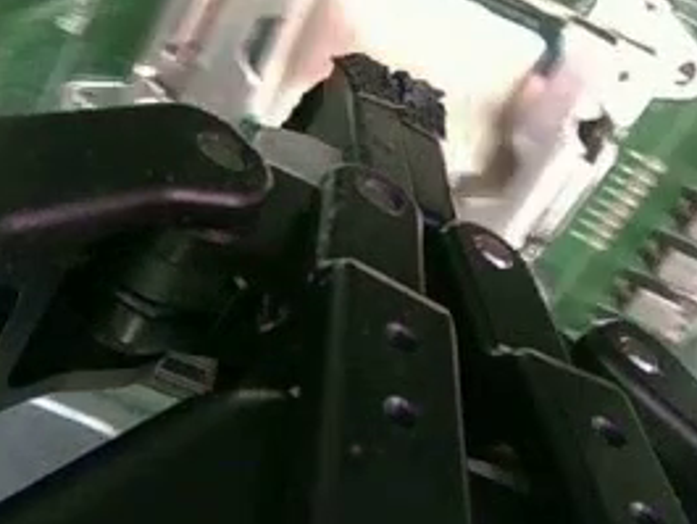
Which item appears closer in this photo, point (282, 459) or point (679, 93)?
point (282, 459)

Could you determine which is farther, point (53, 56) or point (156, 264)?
point (53, 56)

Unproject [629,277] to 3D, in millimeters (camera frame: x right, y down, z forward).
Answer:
(56, 3, 212)

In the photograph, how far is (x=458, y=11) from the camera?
6.89 inches

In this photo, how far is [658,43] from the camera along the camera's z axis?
7.29 inches

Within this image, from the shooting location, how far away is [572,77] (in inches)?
7.25

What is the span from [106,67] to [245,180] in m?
0.088

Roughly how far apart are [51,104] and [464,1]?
0.078m

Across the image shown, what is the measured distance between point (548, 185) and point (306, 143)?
0.072 meters

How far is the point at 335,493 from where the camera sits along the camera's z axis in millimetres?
72

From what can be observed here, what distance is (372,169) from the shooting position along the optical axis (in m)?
0.128

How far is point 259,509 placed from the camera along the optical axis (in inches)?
3.01

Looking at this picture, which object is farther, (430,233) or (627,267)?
(627,267)

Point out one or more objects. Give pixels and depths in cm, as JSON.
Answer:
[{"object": "cpu", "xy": [432, 35], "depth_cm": 17.7}]

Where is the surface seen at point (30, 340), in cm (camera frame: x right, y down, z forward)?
(-3.1, 0.8, 10.1)

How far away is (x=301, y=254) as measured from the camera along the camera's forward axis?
0.362 ft

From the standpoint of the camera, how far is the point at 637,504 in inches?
3.46

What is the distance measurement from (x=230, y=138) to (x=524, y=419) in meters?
0.044
